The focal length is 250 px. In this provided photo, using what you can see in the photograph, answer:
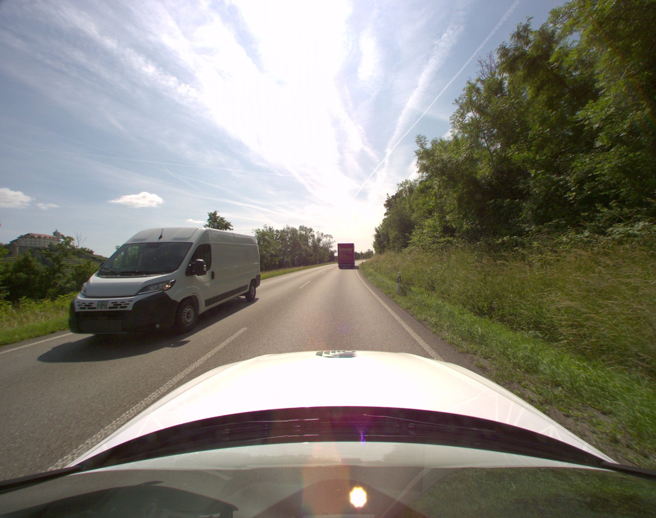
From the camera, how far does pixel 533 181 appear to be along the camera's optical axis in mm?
9018

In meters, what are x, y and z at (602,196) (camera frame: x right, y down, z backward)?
(7.49, -1.67, -6.81)

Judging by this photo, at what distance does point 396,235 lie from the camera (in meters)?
30.1

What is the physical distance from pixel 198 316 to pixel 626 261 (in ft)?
29.2

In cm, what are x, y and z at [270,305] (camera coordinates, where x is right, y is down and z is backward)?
(-210, 161, -837)

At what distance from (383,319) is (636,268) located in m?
4.52

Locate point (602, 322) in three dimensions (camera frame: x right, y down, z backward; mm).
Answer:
(4161, 990, -3782)

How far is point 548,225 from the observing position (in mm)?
7914

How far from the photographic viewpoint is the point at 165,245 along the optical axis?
702 centimetres

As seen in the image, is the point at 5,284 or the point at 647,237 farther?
the point at 5,284

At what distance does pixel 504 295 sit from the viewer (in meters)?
6.22

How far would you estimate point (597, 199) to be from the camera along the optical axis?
6.97 metres

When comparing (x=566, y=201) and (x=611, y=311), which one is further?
(x=566, y=201)

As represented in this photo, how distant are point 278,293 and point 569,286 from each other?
9.81m

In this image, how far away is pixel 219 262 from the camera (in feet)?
24.3

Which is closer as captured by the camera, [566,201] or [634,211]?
[634,211]

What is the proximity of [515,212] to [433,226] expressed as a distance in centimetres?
677

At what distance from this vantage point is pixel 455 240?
14676 millimetres

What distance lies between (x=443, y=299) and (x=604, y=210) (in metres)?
4.84

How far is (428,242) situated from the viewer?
1639cm

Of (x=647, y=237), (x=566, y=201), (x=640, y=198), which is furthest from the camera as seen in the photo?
(x=566, y=201)

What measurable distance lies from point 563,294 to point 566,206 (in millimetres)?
4422

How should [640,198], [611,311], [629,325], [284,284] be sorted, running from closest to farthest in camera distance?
[629,325] < [611,311] < [640,198] < [284,284]
